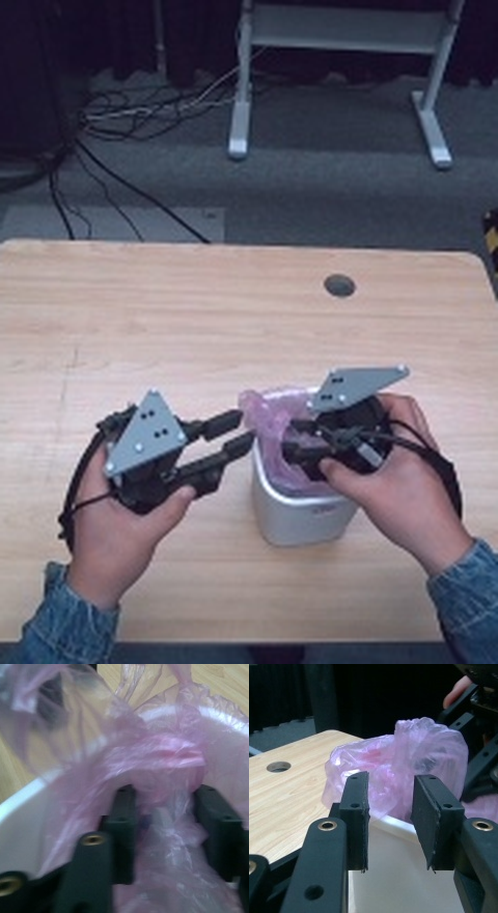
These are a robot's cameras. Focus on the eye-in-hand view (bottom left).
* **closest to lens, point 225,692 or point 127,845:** point 127,845
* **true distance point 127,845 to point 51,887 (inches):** 0.9
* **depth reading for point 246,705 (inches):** 12.1
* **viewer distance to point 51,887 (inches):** 2.4
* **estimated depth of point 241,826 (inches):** 2.7
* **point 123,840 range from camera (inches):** 2.8
